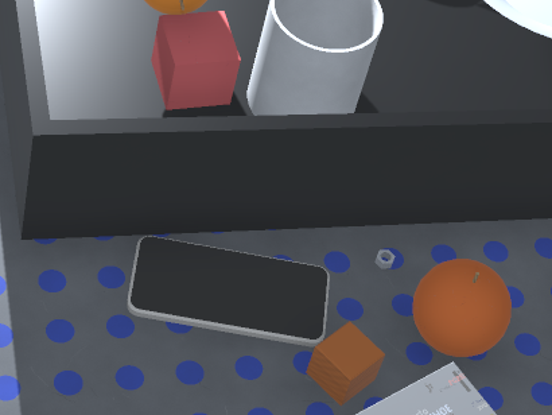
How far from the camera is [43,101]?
122.7 centimetres

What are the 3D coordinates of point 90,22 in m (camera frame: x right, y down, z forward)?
(-0.151, -0.151, 1.441)

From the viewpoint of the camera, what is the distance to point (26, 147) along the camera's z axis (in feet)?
4.094

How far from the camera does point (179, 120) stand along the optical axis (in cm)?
123.8

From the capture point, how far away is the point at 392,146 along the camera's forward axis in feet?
4.233

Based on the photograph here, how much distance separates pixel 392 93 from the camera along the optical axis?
1453 mm

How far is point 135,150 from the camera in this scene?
1.240 m

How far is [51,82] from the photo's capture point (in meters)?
1.393

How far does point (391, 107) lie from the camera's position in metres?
1.443

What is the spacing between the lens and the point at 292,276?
131.3 cm
